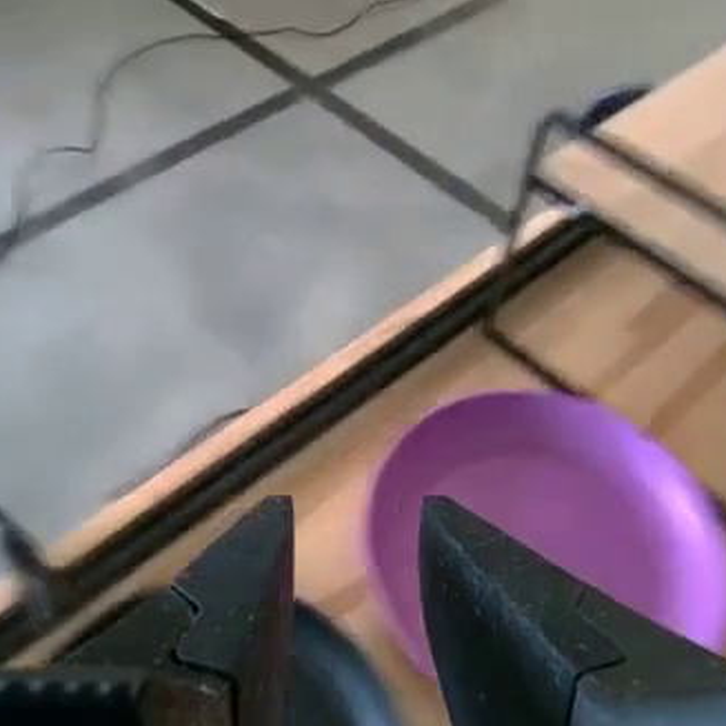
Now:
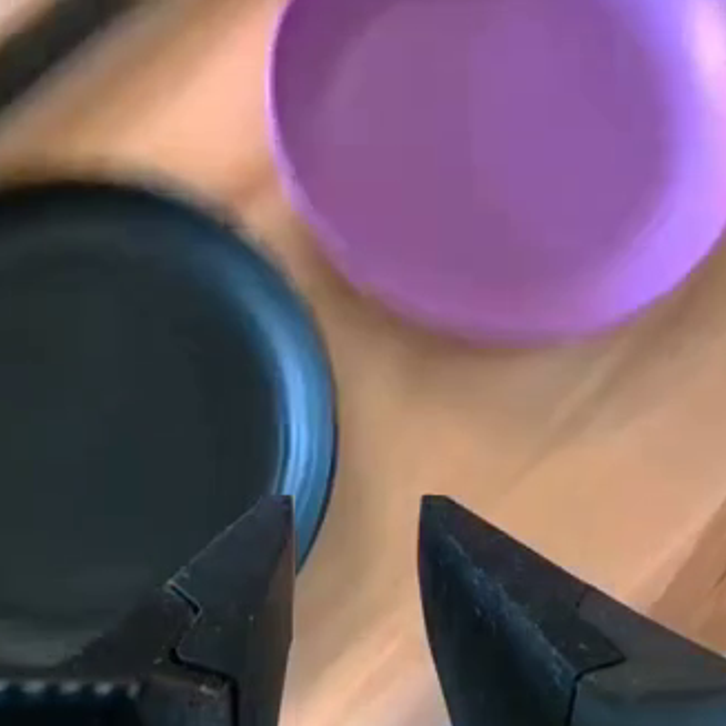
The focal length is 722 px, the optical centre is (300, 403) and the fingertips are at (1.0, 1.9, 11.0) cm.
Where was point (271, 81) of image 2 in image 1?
[369, 517]
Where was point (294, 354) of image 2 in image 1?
out of view
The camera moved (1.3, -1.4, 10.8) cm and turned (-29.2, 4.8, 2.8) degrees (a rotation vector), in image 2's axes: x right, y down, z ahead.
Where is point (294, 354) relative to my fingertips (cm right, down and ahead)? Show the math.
Match in image 1: out of view, so can't triangulate
Depth by eye ≈ 27.9 cm
Right of the camera = (x − centre x) × depth / focal length = (294 − 300) × 27.9 / 722 = -0.2 cm
Down from the camera = (y − centre y) × depth / focal length = (354 − 403) × 27.9 / 722 = -1.9 cm
Offset = (right, down, depth) − fingertips = (-0.2, -1.9, 27.9) − (1.0, 1.9, 11.0) = (-1.2, -3.8, 16.9) cm
Between the fingers? no
